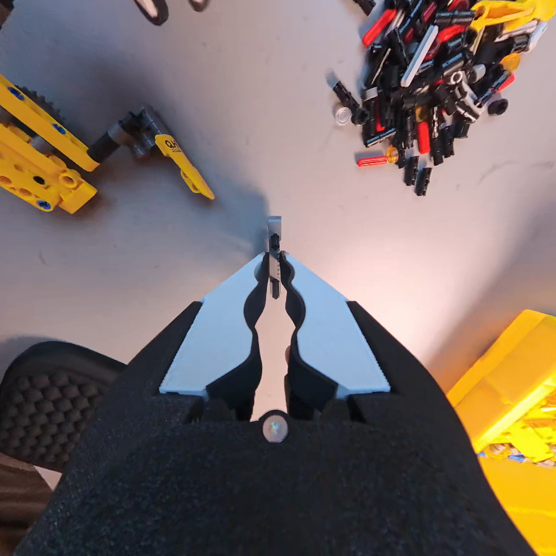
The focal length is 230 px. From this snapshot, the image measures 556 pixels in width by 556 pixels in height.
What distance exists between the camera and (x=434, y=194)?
14.8cm

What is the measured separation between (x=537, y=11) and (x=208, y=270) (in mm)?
207

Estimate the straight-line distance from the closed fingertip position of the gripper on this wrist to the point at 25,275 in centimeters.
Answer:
18.6

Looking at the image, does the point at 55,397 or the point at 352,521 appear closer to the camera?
the point at 352,521

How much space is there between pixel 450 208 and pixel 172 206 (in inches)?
7.08

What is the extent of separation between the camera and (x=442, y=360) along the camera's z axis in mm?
213

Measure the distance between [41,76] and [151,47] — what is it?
0.196ft

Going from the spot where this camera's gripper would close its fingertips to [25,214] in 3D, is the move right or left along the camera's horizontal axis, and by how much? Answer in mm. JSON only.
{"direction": "left", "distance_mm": 163}

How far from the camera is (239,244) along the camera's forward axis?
0.162 meters

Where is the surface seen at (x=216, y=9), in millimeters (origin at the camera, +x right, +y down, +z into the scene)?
(-29, -126, 109)

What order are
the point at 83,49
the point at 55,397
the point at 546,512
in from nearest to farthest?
the point at 83,49 → the point at 55,397 → the point at 546,512

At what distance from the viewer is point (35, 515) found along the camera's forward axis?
6.146 ft

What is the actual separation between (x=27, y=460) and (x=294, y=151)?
1.290 ft

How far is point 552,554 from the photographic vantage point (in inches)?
8.31

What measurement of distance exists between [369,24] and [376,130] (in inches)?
1.77

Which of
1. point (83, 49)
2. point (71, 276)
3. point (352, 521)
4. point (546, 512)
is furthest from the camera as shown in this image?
point (546, 512)

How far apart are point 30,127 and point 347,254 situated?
18.3 cm

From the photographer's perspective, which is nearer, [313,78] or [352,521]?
[352,521]

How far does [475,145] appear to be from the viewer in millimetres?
136

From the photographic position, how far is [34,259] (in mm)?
165

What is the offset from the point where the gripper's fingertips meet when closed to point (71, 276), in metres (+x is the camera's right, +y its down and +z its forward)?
(-0.152, 0.013, 0.018)

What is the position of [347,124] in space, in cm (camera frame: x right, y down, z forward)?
(3.9, -8.6, 13.1)

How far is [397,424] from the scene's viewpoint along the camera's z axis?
56 mm

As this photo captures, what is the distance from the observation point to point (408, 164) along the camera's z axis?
0.451 feet

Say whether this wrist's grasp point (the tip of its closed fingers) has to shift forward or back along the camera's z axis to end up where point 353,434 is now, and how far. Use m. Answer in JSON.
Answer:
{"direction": "back", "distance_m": 0.102}

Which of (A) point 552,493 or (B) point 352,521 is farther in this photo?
(A) point 552,493

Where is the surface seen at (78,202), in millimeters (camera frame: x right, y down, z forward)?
(-117, -44, 137)
